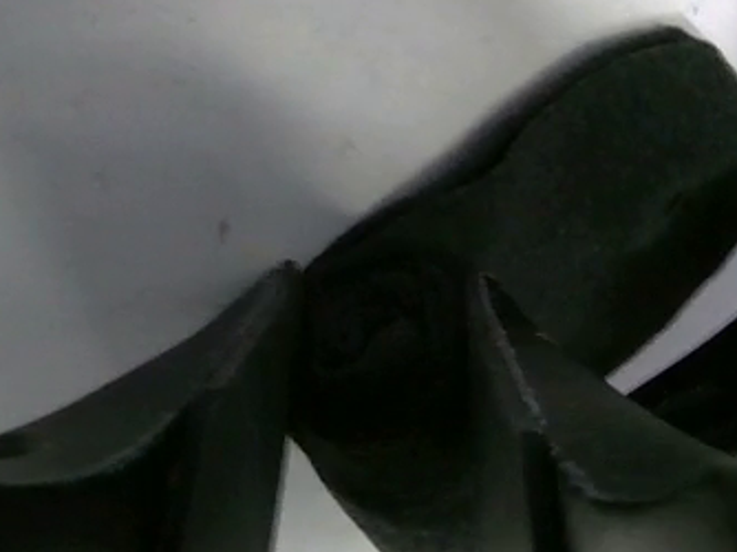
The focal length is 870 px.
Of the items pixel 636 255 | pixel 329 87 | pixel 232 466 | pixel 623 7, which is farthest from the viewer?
pixel 636 255

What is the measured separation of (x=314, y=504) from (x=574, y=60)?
0.356ft

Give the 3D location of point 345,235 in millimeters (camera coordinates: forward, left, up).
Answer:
(155, 4, 8)

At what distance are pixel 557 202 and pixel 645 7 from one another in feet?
0.138

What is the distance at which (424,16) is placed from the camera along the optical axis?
0.138 metres

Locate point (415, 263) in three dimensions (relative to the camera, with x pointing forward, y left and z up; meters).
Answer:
(0.158, -0.009, 0.002)

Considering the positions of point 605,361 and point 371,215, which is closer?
point 371,215

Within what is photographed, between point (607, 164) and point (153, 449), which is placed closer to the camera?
point (153, 449)

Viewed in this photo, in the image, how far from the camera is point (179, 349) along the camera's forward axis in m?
0.107

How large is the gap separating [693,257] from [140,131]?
0.435 ft

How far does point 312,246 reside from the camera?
153 millimetres

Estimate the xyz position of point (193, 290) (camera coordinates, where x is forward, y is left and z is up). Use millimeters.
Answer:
(145, 29, -2)

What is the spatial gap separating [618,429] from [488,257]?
86 mm

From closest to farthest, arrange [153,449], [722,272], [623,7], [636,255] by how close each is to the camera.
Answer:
[153,449]
[623,7]
[636,255]
[722,272]

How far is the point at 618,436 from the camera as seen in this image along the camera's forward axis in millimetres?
80

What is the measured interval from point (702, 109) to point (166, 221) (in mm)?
113

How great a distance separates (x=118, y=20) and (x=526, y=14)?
0.235 ft

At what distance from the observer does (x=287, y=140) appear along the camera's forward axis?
0.138 m

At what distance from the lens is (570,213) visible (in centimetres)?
17.1

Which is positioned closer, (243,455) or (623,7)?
(243,455)

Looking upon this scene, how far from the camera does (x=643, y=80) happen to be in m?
0.166

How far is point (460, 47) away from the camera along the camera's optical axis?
145 millimetres

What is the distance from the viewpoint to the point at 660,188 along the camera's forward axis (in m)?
0.178
